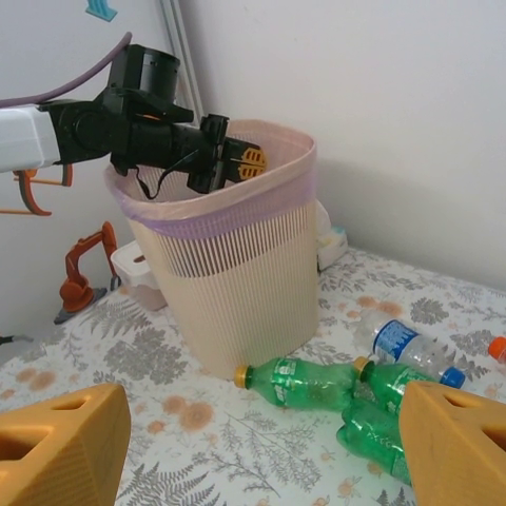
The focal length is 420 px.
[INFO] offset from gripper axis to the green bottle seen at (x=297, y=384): 4.3 cm right; 30.3 cm down
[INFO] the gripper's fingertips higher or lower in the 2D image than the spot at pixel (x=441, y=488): higher
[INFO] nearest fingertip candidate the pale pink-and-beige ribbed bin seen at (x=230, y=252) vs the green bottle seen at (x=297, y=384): the pale pink-and-beige ribbed bin
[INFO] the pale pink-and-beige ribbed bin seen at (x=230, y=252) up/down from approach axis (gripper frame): 13.8 cm down
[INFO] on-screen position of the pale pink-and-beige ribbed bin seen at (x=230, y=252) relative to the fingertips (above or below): above
